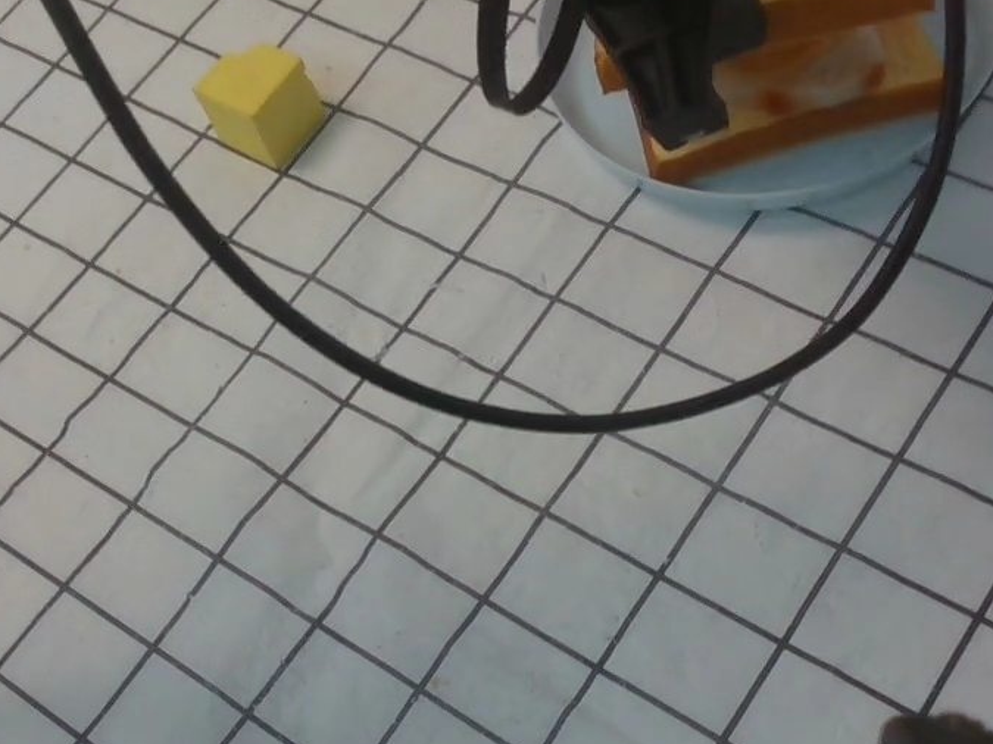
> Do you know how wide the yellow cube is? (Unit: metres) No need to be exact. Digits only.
0.05
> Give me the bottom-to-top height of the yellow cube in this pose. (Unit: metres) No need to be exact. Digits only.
0.03
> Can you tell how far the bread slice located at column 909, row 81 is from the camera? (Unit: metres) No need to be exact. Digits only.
0.51
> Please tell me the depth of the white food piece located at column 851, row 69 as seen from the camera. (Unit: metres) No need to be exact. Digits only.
0.52
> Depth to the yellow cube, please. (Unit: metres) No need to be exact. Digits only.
0.56
